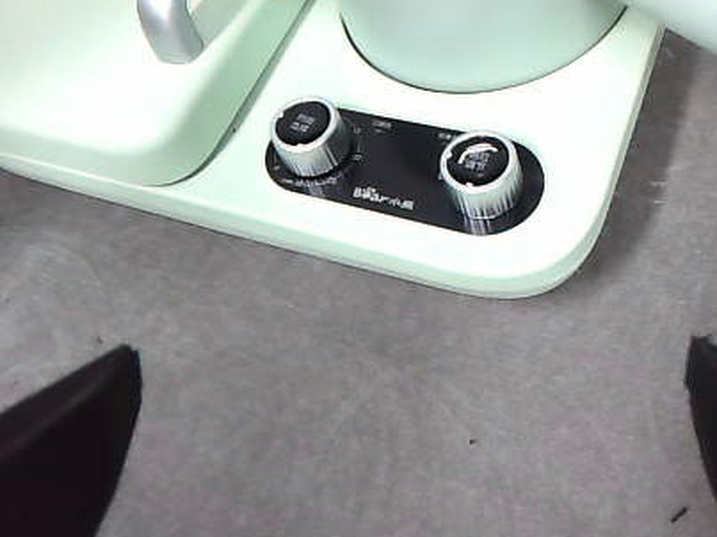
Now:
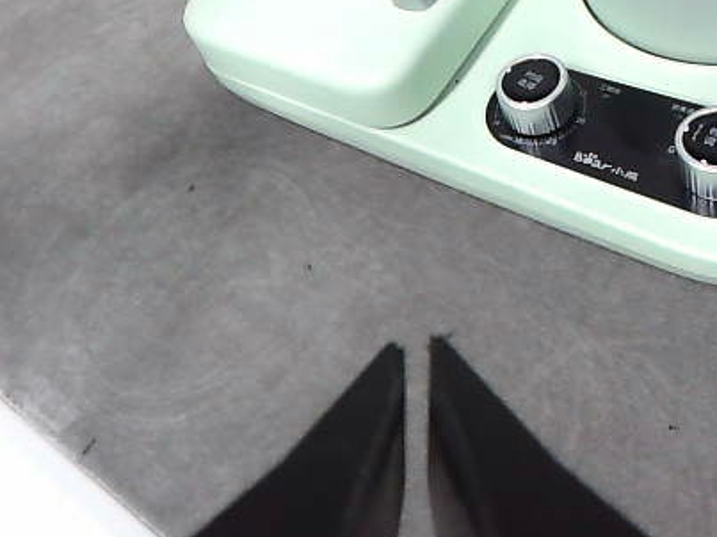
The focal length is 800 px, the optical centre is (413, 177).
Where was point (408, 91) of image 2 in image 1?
[182, 146]
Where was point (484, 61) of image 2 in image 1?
[260, 108]
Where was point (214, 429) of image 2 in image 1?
hidden
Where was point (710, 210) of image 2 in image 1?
[481, 229]
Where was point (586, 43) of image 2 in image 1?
[355, 82]
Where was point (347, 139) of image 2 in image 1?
[127, 201]
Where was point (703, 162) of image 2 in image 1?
[468, 185]
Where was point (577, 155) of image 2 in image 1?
[356, 191]
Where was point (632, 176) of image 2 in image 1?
[409, 206]
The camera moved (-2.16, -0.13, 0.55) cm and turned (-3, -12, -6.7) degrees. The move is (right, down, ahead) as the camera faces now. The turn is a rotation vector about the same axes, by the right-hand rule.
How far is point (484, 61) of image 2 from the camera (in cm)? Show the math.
Same point in image 1: (260, 108)
Lens distortion: small
With the camera's turn undone = (260, 108) rotated by (3, 12, 6.7) degrees = (440, 60)
Disparity in x = 440 - 484 = -44 px
Pixels from centre = 440 - 413 = 27 px
Depth = (focal length × move right - pixels from centre × move ahead) / disparity = (800 × (-2.16) - 27 × 0.55) / (-44) = (-1728 - 14.85) / (-44) = -1742.85 / (-44) = 39.6 cm
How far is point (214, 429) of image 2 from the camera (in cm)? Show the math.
Same point in image 1: hidden, so can't triangulate
Estimated depth ≈ 39.8 cm
